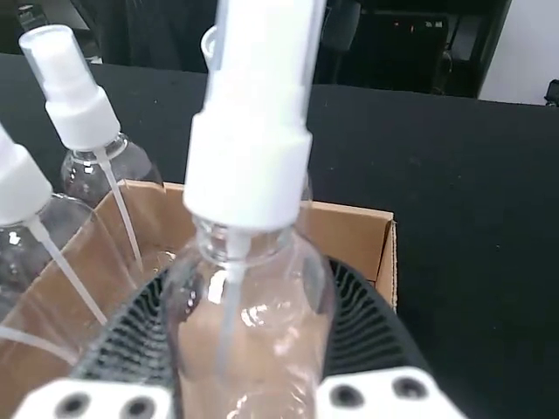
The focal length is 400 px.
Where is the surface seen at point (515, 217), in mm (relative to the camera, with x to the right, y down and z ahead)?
(156, 9, 256)

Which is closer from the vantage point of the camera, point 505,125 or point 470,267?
point 470,267

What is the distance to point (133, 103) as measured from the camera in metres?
0.41

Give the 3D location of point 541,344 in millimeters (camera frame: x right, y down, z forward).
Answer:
(133, 70, 196)

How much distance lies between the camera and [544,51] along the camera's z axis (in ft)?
4.13

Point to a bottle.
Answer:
(246,219)

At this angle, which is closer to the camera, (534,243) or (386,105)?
(534,243)

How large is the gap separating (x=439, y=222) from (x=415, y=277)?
49 millimetres

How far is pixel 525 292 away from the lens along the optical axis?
218 millimetres

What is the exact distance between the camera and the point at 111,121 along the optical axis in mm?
175

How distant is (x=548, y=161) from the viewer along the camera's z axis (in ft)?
0.95

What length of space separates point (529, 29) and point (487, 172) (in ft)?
4.42

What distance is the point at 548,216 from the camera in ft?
0.84

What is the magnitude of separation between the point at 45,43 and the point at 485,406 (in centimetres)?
23.8

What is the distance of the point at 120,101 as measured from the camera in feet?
1.37

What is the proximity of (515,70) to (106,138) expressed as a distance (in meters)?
1.59

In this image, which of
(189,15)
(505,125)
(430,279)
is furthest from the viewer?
(189,15)

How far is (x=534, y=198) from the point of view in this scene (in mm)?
267
